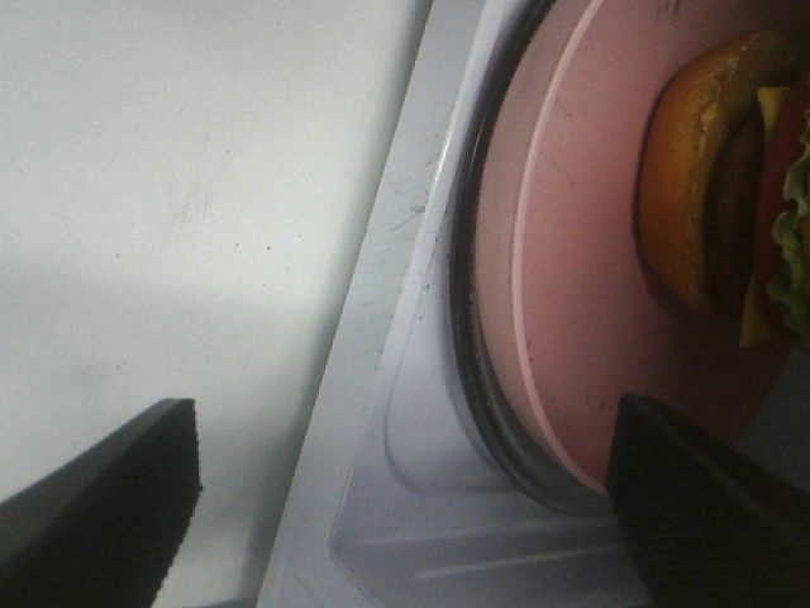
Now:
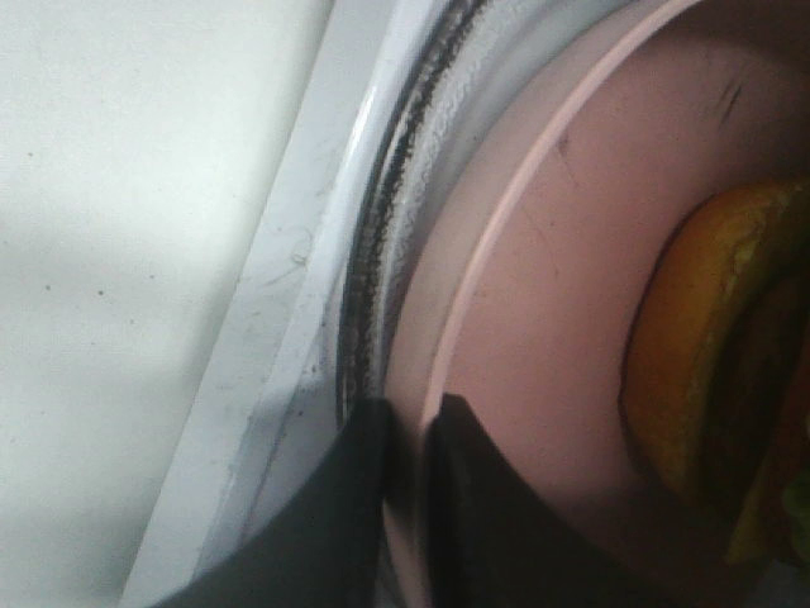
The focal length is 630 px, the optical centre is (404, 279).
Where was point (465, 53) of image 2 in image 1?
[524, 60]
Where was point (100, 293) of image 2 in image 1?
[268, 248]
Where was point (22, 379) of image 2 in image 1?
[221, 310]
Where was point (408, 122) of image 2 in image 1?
[489, 108]
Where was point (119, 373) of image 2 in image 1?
[280, 307]
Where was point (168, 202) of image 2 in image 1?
[310, 181]
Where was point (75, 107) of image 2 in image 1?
[252, 116]
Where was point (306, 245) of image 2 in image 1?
[424, 197]
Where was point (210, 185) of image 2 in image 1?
[336, 168]
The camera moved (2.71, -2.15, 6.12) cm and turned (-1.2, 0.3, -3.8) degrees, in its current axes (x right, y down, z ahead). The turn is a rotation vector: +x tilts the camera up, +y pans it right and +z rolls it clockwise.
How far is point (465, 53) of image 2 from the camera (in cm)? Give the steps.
Same point in image 1: (524, 60)
Lens distortion: small
With the camera's turn undone = (524, 60) rotated by (1.2, -0.3, 3.8) degrees = (536, 54)
Disparity in x = 536 - 465 = 71 px
Pixels from centre = 536 - 404 = 132 px
Depth = (focal length × move right - pixels from centre × move ahead) / disparity = (630 × 2.71 - 132 × 6.12) / 71 = (1707.3 - 807.84) / 71 = 899.46 / 71 = 12.7 cm
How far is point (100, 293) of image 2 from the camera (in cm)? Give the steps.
Same point in image 1: (268, 248)
Lens distortion: small
With the camera's turn undone = (268, 248) rotated by (1.2, -0.3, 3.8) degrees = (267, 226)
Disparity in x = 267 - 100 = 167 px
Pixels from centre = 267 - 404 = -137 px
Depth = (focal length × move right - pixels from centre × move ahead) / disparity = (630 × 2.71 - (-137) × 6.12) / 167 = (1707.3 - (-838.44)) / 167 = 2545.74 / 167 = 15.2 cm
